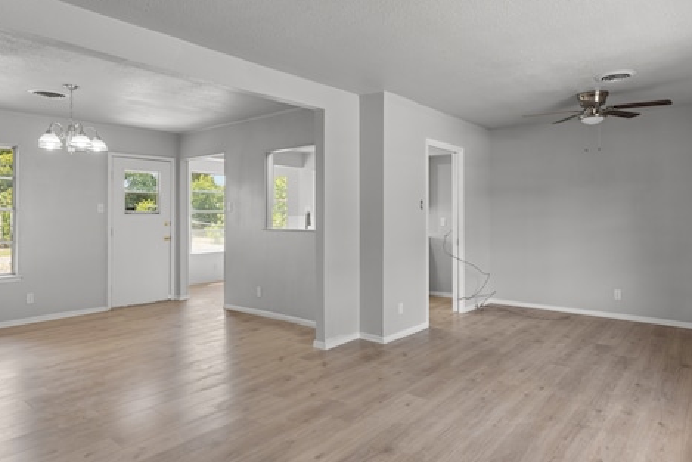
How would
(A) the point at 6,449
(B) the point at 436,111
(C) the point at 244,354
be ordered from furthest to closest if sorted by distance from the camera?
(B) the point at 436,111 → (C) the point at 244,354 → (A) the point at 6,449

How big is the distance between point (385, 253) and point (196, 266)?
5.52m

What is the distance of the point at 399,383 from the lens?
3.65m

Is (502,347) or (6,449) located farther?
(502,347)

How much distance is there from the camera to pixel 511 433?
2817 mm

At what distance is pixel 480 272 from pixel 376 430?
4.04m

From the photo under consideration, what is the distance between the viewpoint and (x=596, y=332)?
504 centimetres

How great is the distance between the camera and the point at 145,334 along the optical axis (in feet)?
17.5

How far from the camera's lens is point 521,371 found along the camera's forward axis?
3888 millimetres

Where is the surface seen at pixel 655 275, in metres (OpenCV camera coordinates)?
(3.69, 0.52, 5.35)

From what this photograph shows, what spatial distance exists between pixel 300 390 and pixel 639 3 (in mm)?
3398

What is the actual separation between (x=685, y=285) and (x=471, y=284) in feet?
8.09

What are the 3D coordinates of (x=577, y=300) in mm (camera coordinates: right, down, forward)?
(3044, 904, 5960)

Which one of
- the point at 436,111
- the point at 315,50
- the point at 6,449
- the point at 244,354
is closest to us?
the point at 6,449

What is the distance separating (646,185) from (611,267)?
3.59ft

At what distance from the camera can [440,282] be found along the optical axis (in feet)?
24.9

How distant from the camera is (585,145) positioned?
5828 mm

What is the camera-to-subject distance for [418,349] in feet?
14.9

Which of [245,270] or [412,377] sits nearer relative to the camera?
[412,377]

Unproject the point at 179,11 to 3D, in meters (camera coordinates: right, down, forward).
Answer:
(-1.00, -1.33, 2.78)

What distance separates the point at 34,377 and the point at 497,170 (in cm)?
583

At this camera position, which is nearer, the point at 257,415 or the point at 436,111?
the point at 257,415

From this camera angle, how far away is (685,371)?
380cm
